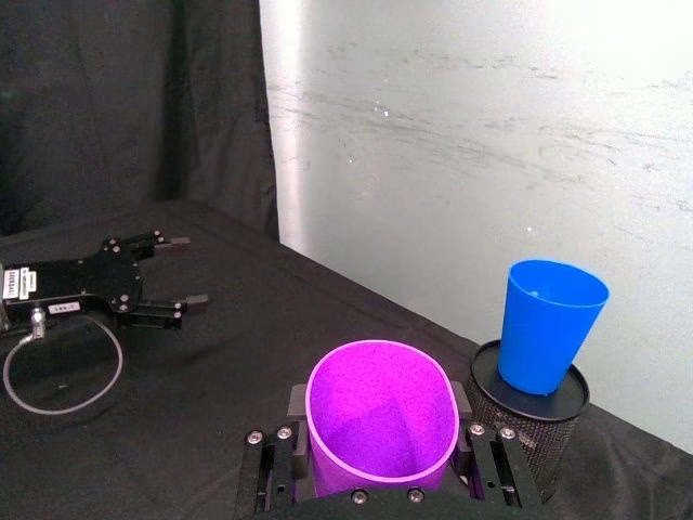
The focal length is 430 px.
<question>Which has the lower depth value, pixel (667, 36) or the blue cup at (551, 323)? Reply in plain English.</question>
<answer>The blue cup at (551, 323) is in front.</answer>
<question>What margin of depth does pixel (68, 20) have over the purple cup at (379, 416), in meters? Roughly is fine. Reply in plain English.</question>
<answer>My estimate is 0.50 m.</answer>
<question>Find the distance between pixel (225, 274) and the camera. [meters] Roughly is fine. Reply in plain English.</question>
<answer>Roughly 0.61 m from the viewpoint.</answer>
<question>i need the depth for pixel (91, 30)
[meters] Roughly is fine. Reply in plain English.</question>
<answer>Approximately 0.68 m.</answer>
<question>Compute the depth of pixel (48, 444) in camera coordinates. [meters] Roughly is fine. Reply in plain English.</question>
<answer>I'd estimate 0.35 m.</answer>
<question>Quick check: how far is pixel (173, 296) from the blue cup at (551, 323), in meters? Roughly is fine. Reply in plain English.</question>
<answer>Looks like 0.46 m.</answer>
